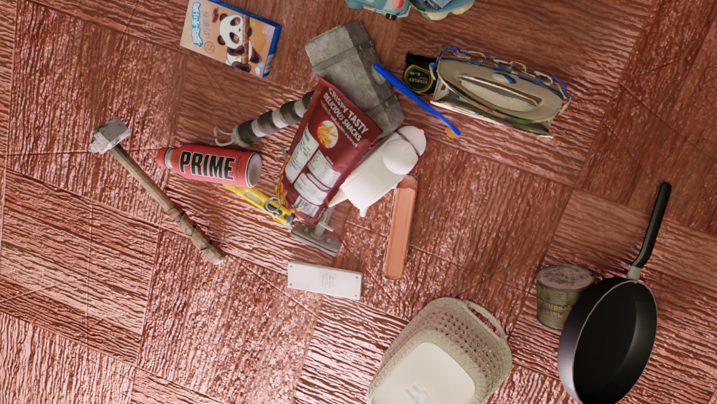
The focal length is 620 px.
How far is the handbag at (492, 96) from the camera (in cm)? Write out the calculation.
Edge pixels: (431, 66), (568, 105)
Physical size parallel to the image plane ≈ 19.6 cm
Size in pixels = √((568 − 431)² + (105 − 66)²) = 142 px
Depth = focal length × physical size ÷ size in pixels = 620 × 19.6 ÷ 142 = 85.6 cm
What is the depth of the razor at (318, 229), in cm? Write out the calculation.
Edge pixels: (293, 225), (336, 256)
Physical size parallel to the image plane ≈ 9.0 cm
Size in pixels = √((336 − 293)² + (256 − 225)²) = 53 px
Depth = focal length × physical size ÷ size in pixels = 620 × 9.0 ÷ 53 = 105.3 cm
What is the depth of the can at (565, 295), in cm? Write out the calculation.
Edge pixels: (560, 264), (560, 330)
Physical size parallel to the image plane ≈ 10.4 cm
Size in pixels = 330 − 264 = 66 px
Depth = focal length × physical size ÷ size in pixels = 620 × 10.4 ÷ 66 = 97.7 cm
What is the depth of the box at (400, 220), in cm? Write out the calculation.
Edge pixels: (408, 174), (392, 279)
Physical size parallel to the image plane ≈ 17.5 cm
Size in pixels = √((408 − 392)² + (279 − 174)²) = 106 px
Depth = focal length × physical size ÷ size in pixels = 620 × 17.5 ÷ 106 = 102.4 cm
